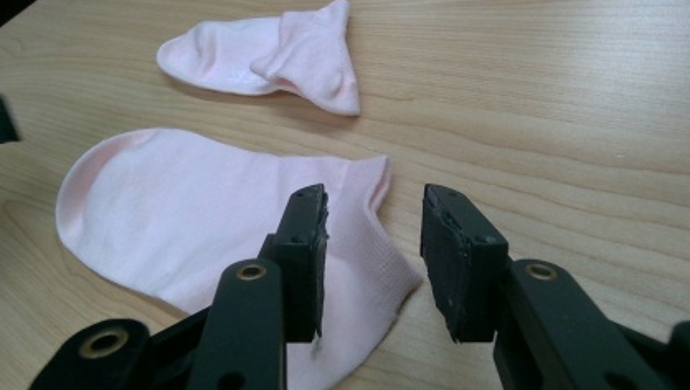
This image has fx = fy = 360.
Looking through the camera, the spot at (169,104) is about 22 centimetres away.
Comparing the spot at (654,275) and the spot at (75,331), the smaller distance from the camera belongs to the spot at (654,275).
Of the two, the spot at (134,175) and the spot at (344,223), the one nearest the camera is the spot at (344,223).
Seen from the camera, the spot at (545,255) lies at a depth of 12 centimetres.
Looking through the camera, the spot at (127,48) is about 28 centimetres away.
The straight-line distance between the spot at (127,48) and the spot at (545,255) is 32 centimetres.
